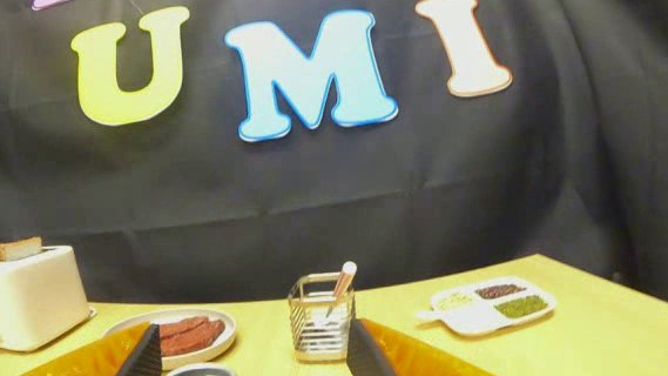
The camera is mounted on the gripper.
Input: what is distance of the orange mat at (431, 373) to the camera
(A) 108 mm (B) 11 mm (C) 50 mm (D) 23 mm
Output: (A) 108 mm
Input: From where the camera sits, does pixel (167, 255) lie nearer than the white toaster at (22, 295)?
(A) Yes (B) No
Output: (B) No
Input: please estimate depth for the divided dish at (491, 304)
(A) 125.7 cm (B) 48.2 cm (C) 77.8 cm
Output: (B) 48.2 cm
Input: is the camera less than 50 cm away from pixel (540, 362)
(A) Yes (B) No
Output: (A) Yes
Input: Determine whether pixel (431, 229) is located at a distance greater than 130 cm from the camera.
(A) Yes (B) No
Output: (B) No
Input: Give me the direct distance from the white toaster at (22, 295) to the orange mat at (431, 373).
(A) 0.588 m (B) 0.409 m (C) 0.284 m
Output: (A) 0.588 m
